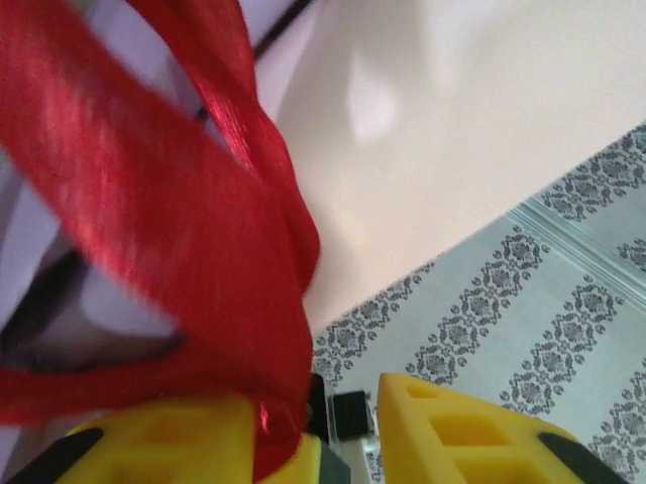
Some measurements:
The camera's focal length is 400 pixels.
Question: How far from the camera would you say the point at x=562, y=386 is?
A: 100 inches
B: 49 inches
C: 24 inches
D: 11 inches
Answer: C

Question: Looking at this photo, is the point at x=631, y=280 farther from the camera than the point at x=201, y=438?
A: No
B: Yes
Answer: B

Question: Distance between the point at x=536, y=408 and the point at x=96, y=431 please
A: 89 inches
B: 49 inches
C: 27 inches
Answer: C

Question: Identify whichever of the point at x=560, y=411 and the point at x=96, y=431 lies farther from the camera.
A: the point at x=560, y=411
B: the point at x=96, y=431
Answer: A

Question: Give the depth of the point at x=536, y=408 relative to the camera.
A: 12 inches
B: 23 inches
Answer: B

